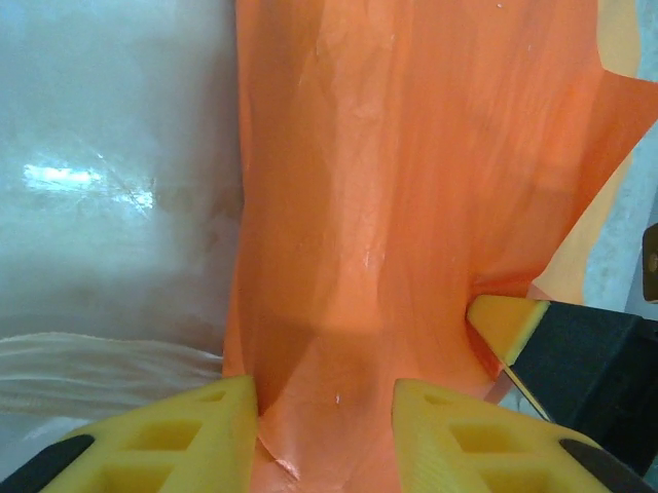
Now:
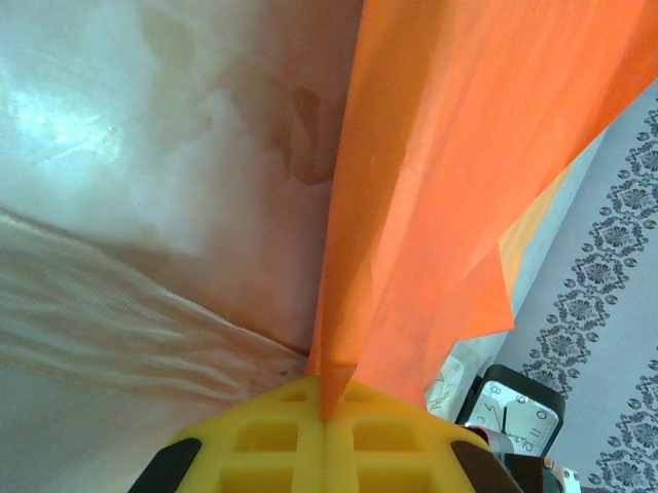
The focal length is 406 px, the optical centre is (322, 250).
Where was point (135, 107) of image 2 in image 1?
[162, 247]
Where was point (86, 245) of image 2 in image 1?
[153, 339]
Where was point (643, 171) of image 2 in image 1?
out of view
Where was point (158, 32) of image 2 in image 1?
[165, 199]
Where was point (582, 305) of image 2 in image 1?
out of view
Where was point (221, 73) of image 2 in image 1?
[214, 204]
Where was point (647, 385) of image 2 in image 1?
out of view
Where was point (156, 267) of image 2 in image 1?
[204, 341]
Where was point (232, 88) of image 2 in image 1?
[225, 210]
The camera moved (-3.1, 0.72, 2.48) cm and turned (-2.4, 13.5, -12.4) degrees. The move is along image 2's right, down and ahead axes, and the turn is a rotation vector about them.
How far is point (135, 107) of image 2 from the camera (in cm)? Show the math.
In image 1: (162, 247)
Lens distortion: small
Without the rotation = (162, 247) rotated by (2.4, -13.5, 12.4) degrees = (45, 178)
Disparity in x = 45 - 135 = -90 px
Pixels from centre = 45 - 322 = -277 px
Depth = (focal length * move right - pixels from centre * move ahead) / disparity = (406 * (-3.1) - (-277) * 2.48) / (-90) = (-1258.6 - (-686.96)) / (-90) = -571.64 / (-90) = 6.4 cm
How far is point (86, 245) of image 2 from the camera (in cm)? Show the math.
In image 1: (153, 339)
Lens distortion: small
Without the rotation = (153, 339) rotated by (2.4, -13.5, 12.4) degrees = (12, 278)
Disparity in x = 12 - 86 = -74 px
Pixels from centre = 12 - 322 = -310 px
Depth = (focal length * move right - pixels from centre * move ahead) / disparity = (406 * (-3.1) - (-310) * 2.48) / (-74) = (-1258.6 - (-768.8)) / (-74) = -489.8 / (-74) = 6.6 cm
